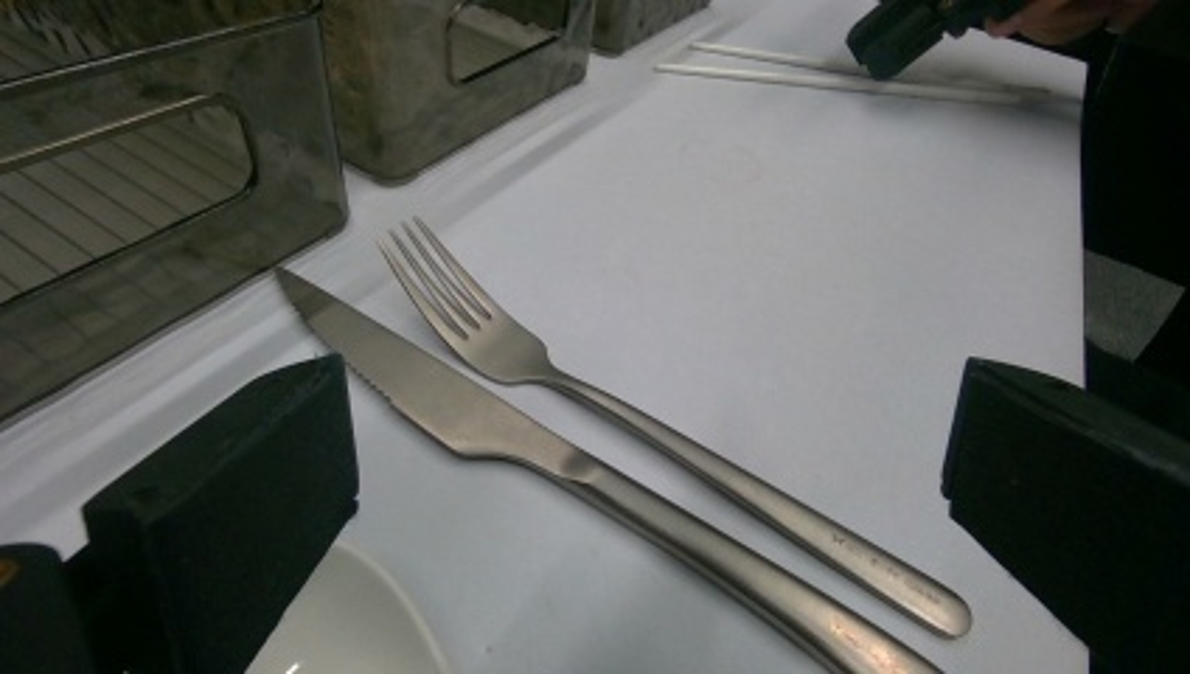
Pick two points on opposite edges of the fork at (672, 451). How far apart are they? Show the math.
True size ≈ 18.6 cm
Edge pixels: (380, 248), (909, 617)
Apparent size = √((909 - 380)² + (617 - 248)²) = 645 px
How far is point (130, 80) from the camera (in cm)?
14.2
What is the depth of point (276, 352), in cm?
18.4
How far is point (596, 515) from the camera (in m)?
0.164
